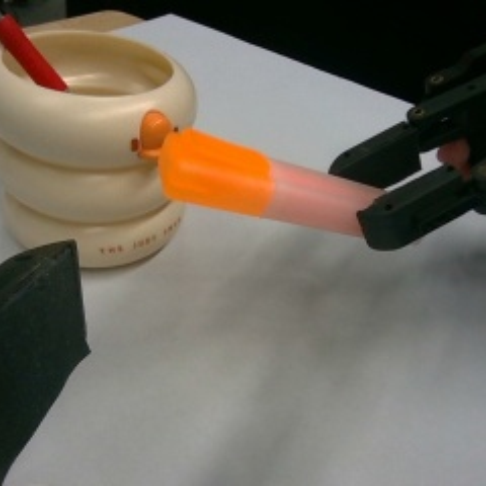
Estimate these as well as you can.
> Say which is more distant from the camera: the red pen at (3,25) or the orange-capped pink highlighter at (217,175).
The red pen
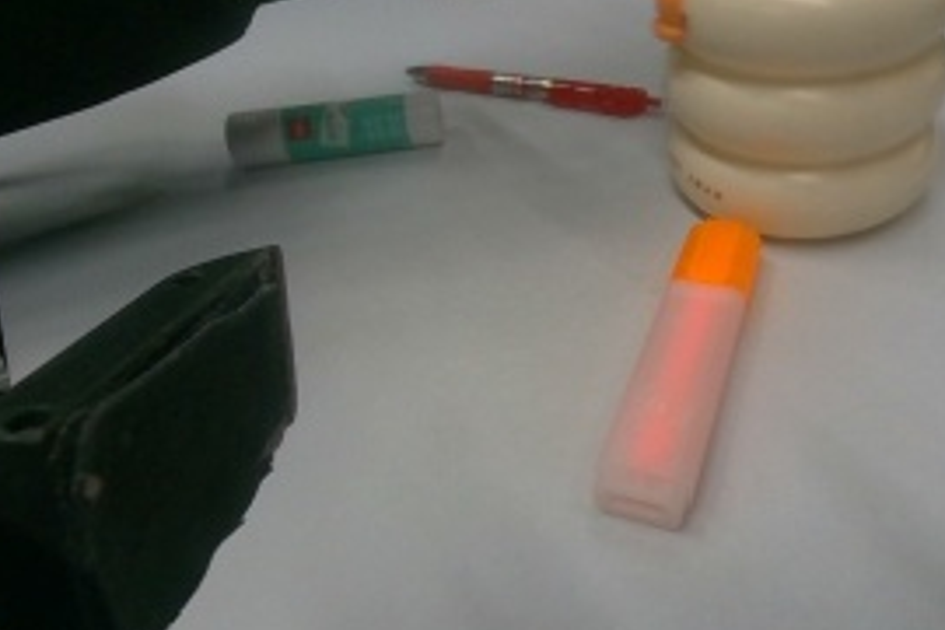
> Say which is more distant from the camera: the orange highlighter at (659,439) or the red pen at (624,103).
The red pen
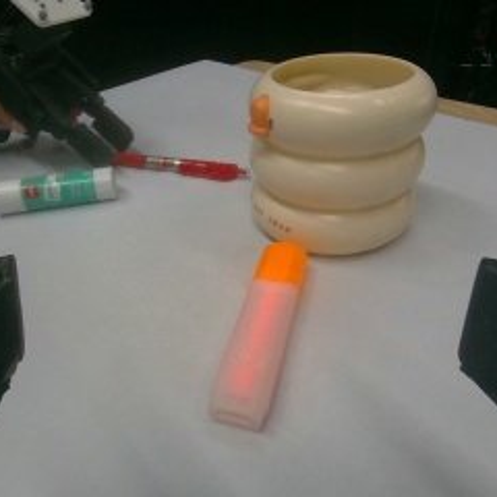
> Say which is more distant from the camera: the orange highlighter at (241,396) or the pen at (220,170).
The pen
